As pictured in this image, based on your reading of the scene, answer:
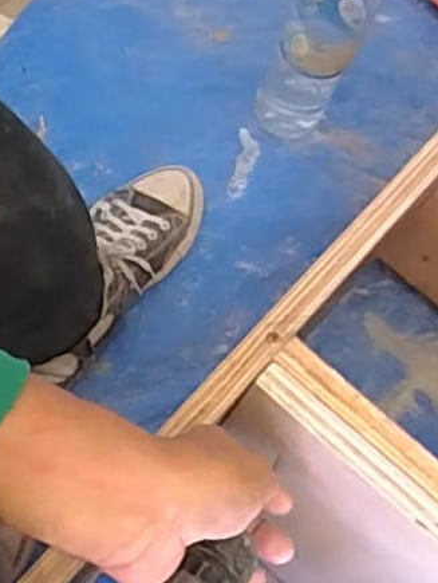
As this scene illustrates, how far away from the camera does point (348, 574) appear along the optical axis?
604 mm

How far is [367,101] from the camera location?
0.97 m

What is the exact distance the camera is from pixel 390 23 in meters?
1.02

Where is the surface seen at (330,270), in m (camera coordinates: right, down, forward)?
(0.066, -0.012, 0.508)

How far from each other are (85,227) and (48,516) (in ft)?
1.18

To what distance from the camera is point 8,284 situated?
2.035 feet

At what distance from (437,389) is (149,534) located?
55.5cm

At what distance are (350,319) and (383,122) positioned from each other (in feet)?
0.82

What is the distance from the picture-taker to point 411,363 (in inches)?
33.56

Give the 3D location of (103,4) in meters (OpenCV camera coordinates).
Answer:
(-0.138, -0.338, 0.953)

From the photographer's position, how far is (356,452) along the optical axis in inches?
18.34

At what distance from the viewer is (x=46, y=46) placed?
0.91m

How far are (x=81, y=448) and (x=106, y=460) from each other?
0.041 ft

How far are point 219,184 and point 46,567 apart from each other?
54.9 centimetres

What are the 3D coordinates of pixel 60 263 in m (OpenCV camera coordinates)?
(-0.131, -0.023, 0.654)

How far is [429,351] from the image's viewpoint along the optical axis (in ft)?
2.83

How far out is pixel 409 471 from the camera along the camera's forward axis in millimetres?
466
